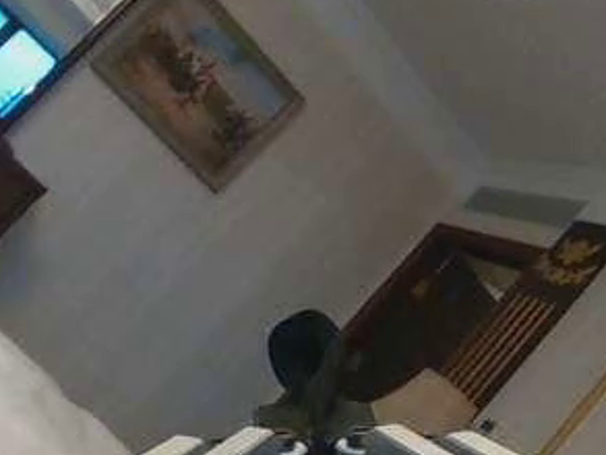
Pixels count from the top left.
Query: Distance of the point at (576, 276) from the lens? Round it.
Result: Its depth is about 3.2 metres.
Query: i need the depth for the point at (73, 116)
Round it.
Result: That's 3.4 metres.
Query: How far is the point at (143, 367) from me, looking through this camera? Round it.
Result: It's 3.7 metres away.
Query: distance camera the point at (232, 389)
Round it.
Result: Approximately 3.9 metres.
Query: Given the point at (100, 338) and the point at (9, 393), return the one closer to the camera.
Result: The point at (9, 393), by the look of it.
